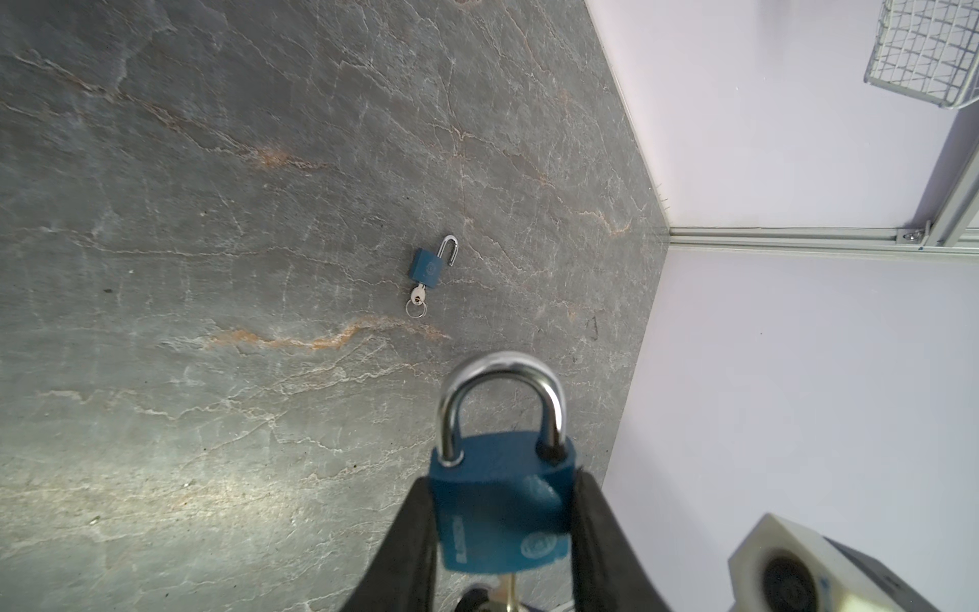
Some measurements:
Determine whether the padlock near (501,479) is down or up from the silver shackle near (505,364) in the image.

Down.

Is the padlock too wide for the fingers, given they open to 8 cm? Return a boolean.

False

